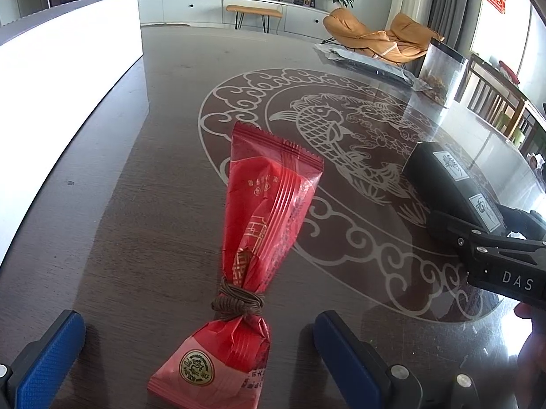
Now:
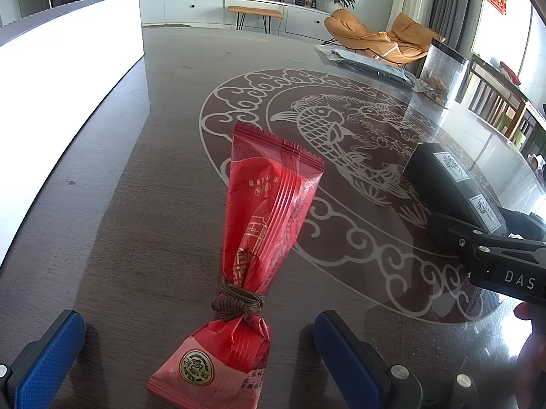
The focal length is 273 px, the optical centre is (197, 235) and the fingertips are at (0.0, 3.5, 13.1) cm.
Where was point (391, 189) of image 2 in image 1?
[391, 188]
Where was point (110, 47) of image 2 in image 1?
[109, 47]
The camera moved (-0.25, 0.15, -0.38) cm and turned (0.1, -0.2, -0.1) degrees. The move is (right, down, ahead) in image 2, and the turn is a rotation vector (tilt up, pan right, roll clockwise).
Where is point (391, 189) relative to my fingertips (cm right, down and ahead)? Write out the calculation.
Same point in image 1: (391, 188)
Lens distortion: too large to triangulate
Estimated depth ~ 16.7 cm
Right of the camera ~ 14.7 cm
Down from the camera ~ -3.5 cm
From the fingertips = (right, down, depth) - fingertips = (14.7, -3.5, 16.7) - (0.0, 3.5, 13.1) = (14.7, -7.0, 3.6) cm
Between the fingers? no
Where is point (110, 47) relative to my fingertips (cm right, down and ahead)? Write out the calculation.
Same point in image 1: (109, 47)
Lens distortion: too large to triangulate
Estimated depth ~ 22.2 cm
Right of the camera ~ -8.9 cm
Down from the camera ~ -19.4 cm
From the fingertips = (right, down, depth) - fingertips = (-8.9, -19.4, 22.2) - (0.0, 3.5, 13.1) = (-8.9, -22.9, 9.1) cm
Between the fingers? no
